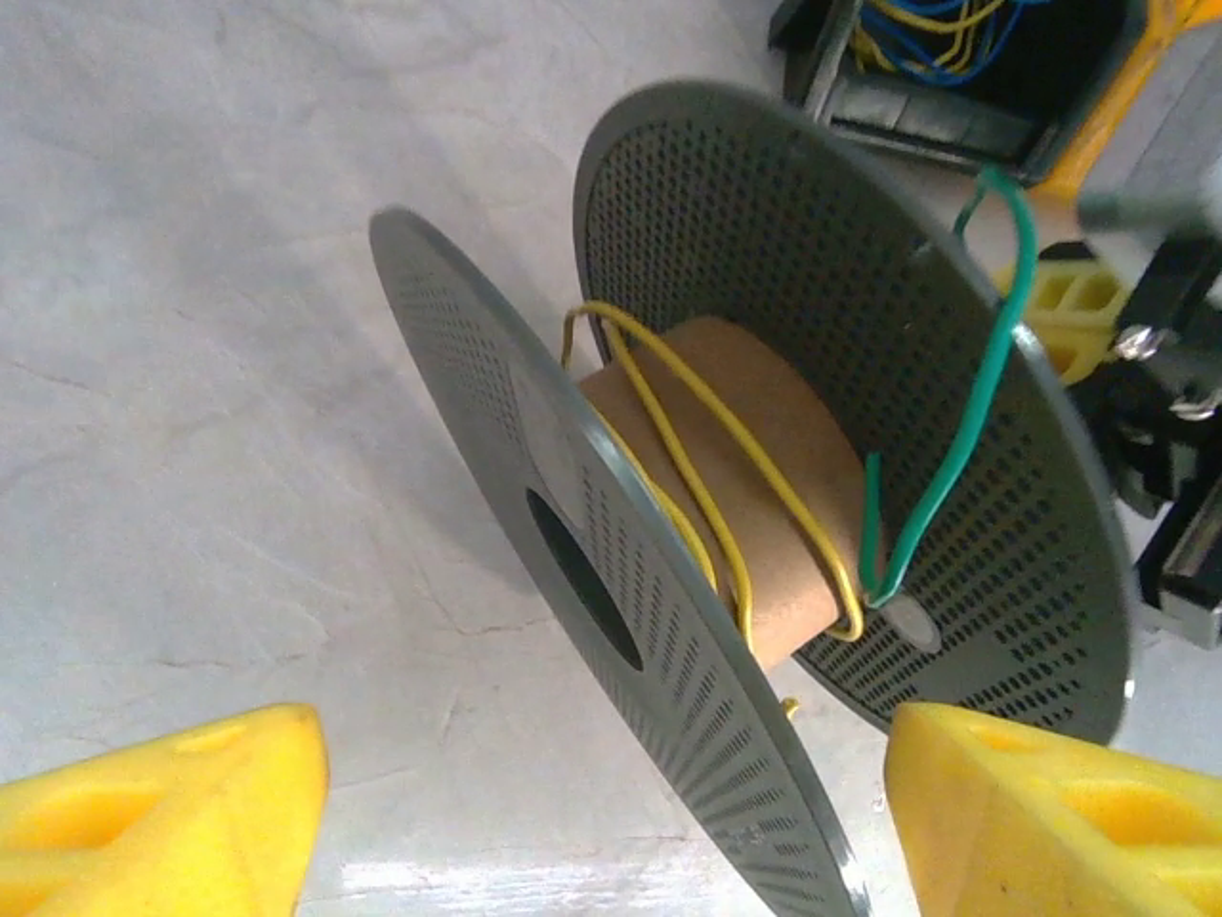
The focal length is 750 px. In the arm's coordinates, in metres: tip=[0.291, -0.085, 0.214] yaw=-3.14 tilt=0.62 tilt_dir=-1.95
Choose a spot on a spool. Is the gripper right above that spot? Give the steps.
Spool: pixel (821, 365)
Where the gripper would land: (467, 613)
Error right in the image ≈ 0.061 m
Error up in the image ≈ 0.063 m
Image right, in the arm's axes = (cos(yaw), sin(yaw)) = (cos(-3.14), sin(-3.14)) = (-1.000, -0.002)
Image up, in the arm's axes = (-sin(yaw), cos(yaw)) = (0.002, -1.000)
Move = error right * image right + error up * image up = 0.061 * (-1.000, -0.002) + 0.063 * (0.002, -1.000) = (-0.061, -0.063) m
New position = tip + move = (0.291, -0.085) + (-0.061, -0.063) = (0.230, -0.148) m
Length of the move = sqrt((-0.061)^2 + (-0.063)^2) = 0.088 m
Lined up (within 0.02 m)? 0.088 >= 0.02, so no
